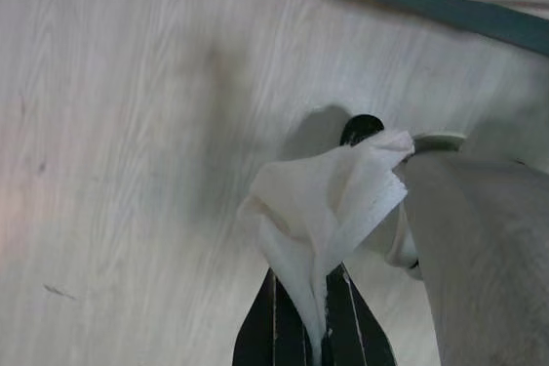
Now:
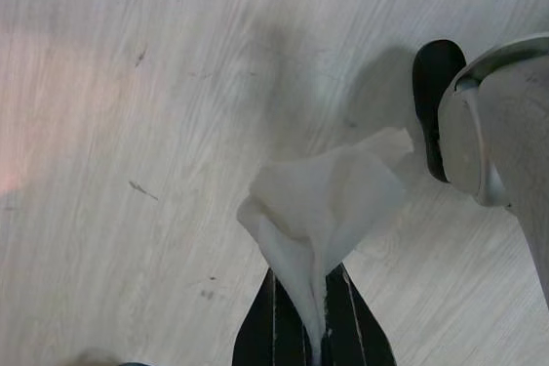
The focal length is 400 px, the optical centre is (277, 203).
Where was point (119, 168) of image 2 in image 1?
[31, 274]
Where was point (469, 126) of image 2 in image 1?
hidden
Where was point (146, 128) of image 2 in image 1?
[56, 233]
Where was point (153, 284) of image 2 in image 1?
out of view
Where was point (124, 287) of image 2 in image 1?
out of view
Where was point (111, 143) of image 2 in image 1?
[20, 252]
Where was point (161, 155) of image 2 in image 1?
[74, 257]
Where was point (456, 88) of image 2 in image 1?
hidden
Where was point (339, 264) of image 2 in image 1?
on the gripper
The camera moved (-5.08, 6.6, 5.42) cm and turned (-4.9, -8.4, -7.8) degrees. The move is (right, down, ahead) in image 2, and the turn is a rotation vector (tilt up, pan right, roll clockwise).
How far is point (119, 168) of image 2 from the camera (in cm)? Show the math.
Match in image 1: (31, 274)
Lens distortion: small
With the camera's turn undone = (31, 274) rotated by (4.9, 8.4, 7.8) degrees = (103, 208)
Disparity in y = 208 - 168 = 40 px
Pixels from centre = 208 - 203 = 5 px
Depth = (focal length * move down - pixels from centre * move ahead) / disparity = (400 * 6.6 - 5 * 5.42) / 40 = (2640 - 27.1) / 40 = 2612.9 / 40 = 65.3 cm
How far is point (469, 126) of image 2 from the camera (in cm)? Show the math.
Match in image 1: hidden, so can't triangulate
Depth ~ 22.2 cm
